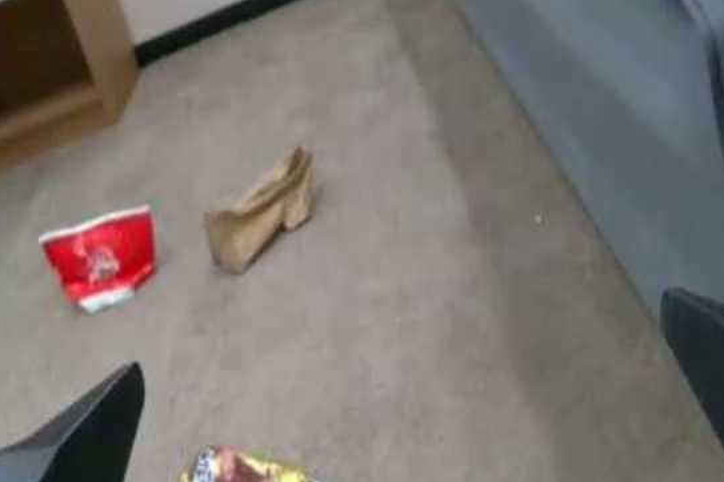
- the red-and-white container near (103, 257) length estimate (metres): 0.141
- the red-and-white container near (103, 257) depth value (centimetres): 93.9
